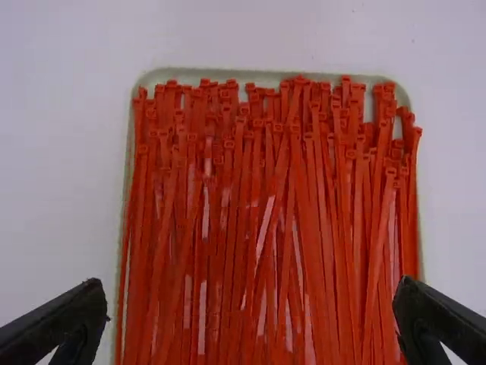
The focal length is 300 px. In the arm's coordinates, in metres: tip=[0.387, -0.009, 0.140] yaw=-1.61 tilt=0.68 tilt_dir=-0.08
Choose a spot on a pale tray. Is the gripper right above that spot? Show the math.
Pale tray: pixel (152, 76)
Where the gripper would land: (244, 268)
Error right in the picture ≈ -0.088 m
Error up in the picture ≈ 0.174 m
Picture right, in the arm's axes = (cos(yaw), sin(yaw)) = (cos(-1.61), sin(-1.61)) = (-0.039, -0.999)
Picture up, in the arm's axes = (-sin(yaw), cos(yaw)) = (0.999, -0.039)
Move = error right × picture right + error up × picture up = -0.088 × (-0.039, -0.999) + 0.174 × (0.999, -0.039) = (0.177, 0.081) m
New position = tip + move = (0.387, -0.009) + (0.177, 0.081) = (0.564, 0.072) m
Length of the move = √(0.177² + 0.081²) = 0.195 m
Lined up (within 0.02 m)? 0.195 ≥ 0.02, so no
